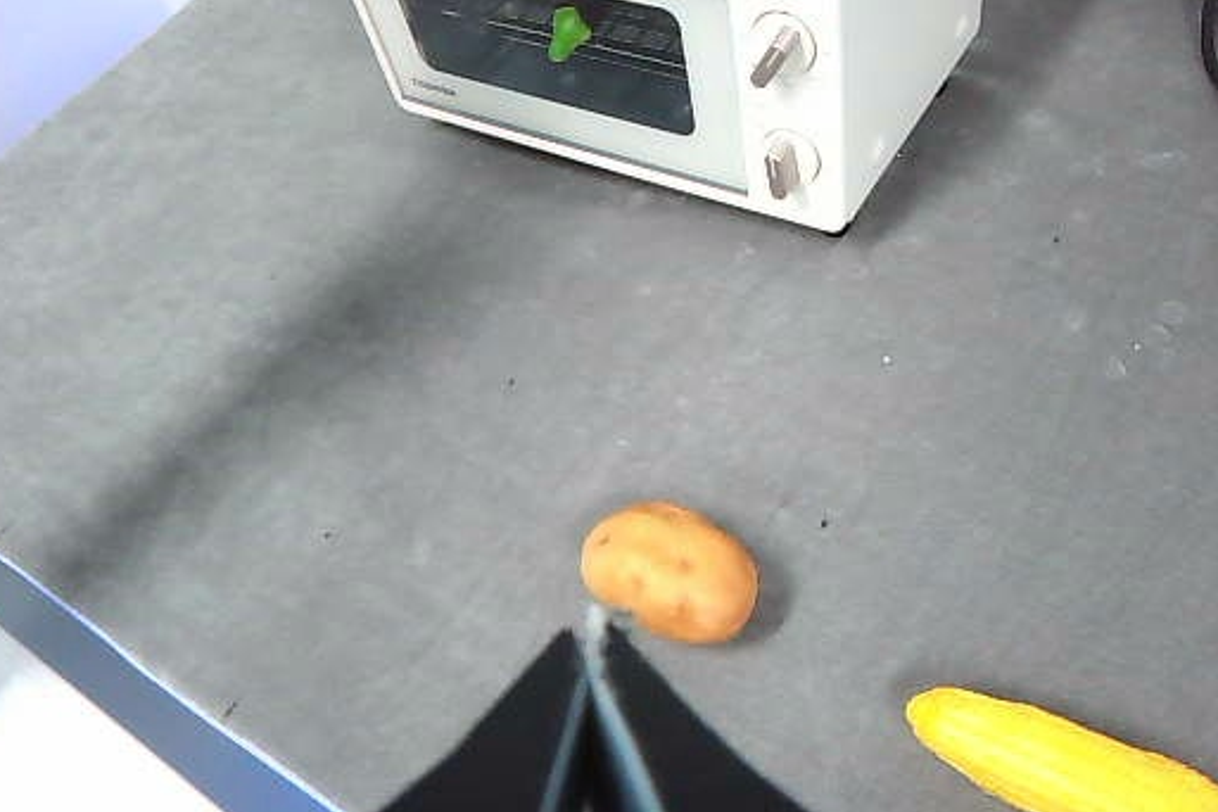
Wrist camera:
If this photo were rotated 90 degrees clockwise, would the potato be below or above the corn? above
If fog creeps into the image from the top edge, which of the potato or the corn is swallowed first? the potato
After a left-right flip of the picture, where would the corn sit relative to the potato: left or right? left
